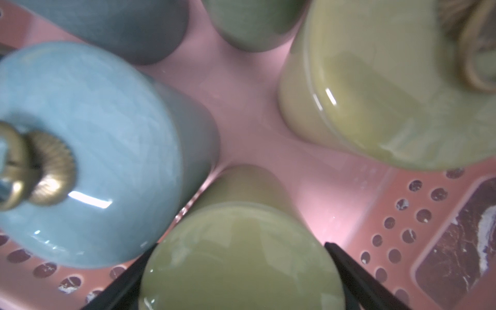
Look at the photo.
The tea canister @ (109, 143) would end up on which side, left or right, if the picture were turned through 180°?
right
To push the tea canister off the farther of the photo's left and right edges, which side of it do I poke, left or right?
left
